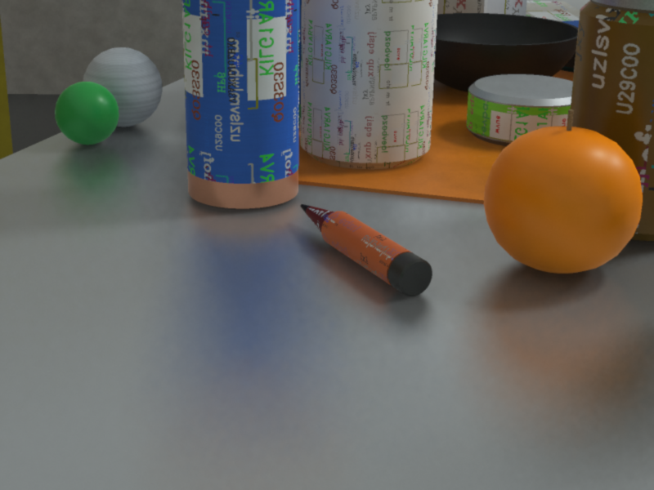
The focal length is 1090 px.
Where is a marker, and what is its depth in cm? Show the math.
Pixel: (372, 250)
Endpoints: (354, 260), (374, 230)
Size in pixels = √((374 - 354)² + (260 - 230)²) = 36 px
True size ≈ 1.8 cm
Distance from the camera = focal length × true size / size in pixels = 1090 × 1.8 / 36 = 54.5 cm
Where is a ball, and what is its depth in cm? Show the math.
Pixel: (127, 82)
Endpoints: (103, 52), (150, 114)
Size in pixels = √((150 - 103)² + (114 - 52)²) = 78 px
True size ≈ 5.4 cm
Distance from the camera = focal length × true size / size in pixels = 1090 × 5.4 / 78 = 75.5 cm
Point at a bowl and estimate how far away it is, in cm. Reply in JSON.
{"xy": [499, 58], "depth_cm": 84.8}
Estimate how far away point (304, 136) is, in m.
0.714
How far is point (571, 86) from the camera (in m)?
0.774
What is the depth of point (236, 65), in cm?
59.4
